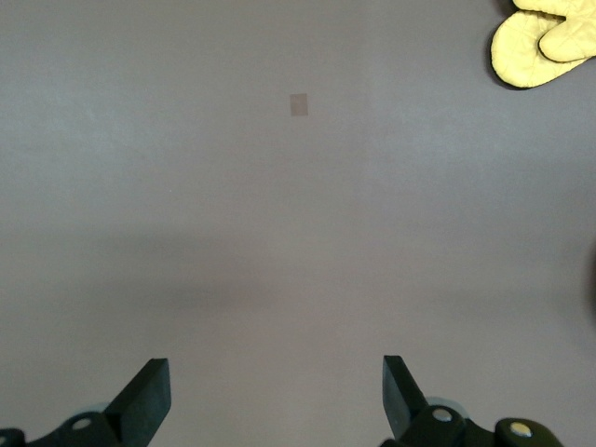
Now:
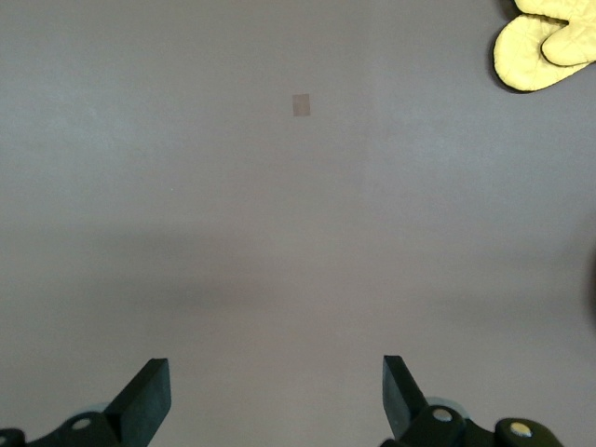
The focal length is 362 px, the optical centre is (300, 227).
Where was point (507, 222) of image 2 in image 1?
[506, 219]
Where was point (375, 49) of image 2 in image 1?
[372, 48]
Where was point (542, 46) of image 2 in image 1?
[539, 42]
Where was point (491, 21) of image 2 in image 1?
[488, 18]
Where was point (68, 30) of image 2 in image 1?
[65, 32]
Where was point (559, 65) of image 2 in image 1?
[556, 61]
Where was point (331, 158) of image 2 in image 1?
[330, 158]
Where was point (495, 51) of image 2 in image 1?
[493, 48]
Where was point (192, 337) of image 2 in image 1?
[192, 338]
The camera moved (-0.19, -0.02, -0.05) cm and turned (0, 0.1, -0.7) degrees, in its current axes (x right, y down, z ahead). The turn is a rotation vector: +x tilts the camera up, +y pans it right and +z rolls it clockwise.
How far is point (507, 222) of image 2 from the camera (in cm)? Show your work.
In image 1: (506, 219)
Lens distortion: small
Corrected for the turn = (506, 219) rotated by (0, -0.1, 0.7) degrees = (505, 222)
Parallax in x = 505 - 507 = -2 px, too small to triangulate
Depth by eye ≈ 52.3 cm
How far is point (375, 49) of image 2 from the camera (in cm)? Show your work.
In image 1: (372, 48)
Lens distortion: small
Corrected for the turn = (372, 48) rotated by (0, -0.1, 0.7) degrees = (374, 49)
Parallax in x = 374 - 375 = -1 px, too small to triangulate
Depth by eye ≈ 49.3 cm
